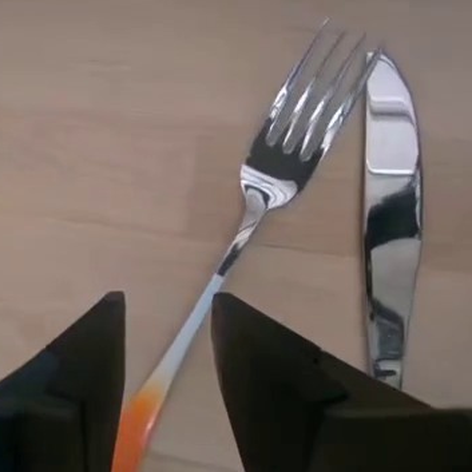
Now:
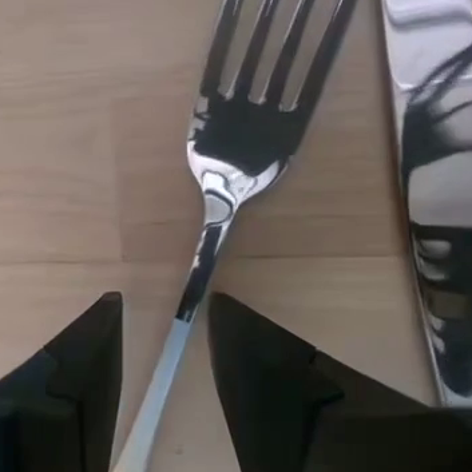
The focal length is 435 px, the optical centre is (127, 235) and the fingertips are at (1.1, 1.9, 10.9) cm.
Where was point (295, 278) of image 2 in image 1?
[294, 263]
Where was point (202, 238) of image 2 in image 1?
[238, 228]
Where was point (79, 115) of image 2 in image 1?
[174, 141]
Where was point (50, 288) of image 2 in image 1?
[128, 247]
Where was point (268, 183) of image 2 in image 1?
[286, 201]
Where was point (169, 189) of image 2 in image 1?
[222, 195]
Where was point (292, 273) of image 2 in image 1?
[293, 259]
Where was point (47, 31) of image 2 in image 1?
[167, 87]
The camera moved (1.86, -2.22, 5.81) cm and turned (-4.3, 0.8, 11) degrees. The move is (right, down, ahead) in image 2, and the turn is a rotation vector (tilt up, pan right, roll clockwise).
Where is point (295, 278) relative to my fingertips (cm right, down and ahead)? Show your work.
Same point in image 1: (294, 263)
Lens distortion: small
With the camera's turn undone = (294, 263) rotated by (4.3, -0.8, -11) degrees = (286, 199)
Shift in y = 199 - 278 = -79 px
Pixels from centre = 199 - 235 = -36 px
Depth = (focal length * move down - pixels from centre * move ahead) / shift = (435 * (-2.22) - (-36) * 5.81) / (-79) = (-965.7 - (-209.16)) / (-79) = -756.54 / (-79) = 9.6 cm
Right of the camera = (x - centre x) * depth / focal length = (295 - 127) * 9.6 / 435 = 3.7 cm
Down from the camera = (y - centre y) * depth / focal length = (278 - 235) * 9.6 / 435 = 0.9 cm
From the fingertips = (right, down, depth) - fingertips = (3.7, 0.9, 9.6) - (1.1, 1.9, 10.9) = (2.6, -1.0, -1.3) cm
Would the fingertips close on that exact spot? maybe
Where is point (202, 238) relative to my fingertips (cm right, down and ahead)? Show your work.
Same point in image 1: (238, 228)
Lens distortion: small
With the camera's turn undone = (238, 228) rotated by (4.3, -0.8, -11) degrees = (226, 175)
Shift in y = 175 - 238 = -63 px
Pixels from centre = 175 - 235 = -60 px
Depth = (focal length * move down - pixels from centre * move ahead) / shift = (435 * (-2.22) - (-60) * 5.81) / (-63) = (-965.7 - (-348.6)) / (-63) = -617.1 / (-63) = 9.8 cm
Right of the camera = (x - centre x) * depth / focal length = (202 - 127) * 9.8 / 435 = 1.7 cm
Down from the camera = (y - centre y) * depth / focal length = (238 - 235) * 9.8 / 435 = 0.1 cm
From the fingertips = (right, down, depth) - fingertips = (1.7, 0.1, 9.8) - (1.1, 1.9, 10.9) = (0.6, -1.8, -1.1) cm
Would the fingertips close on that exact spot? no
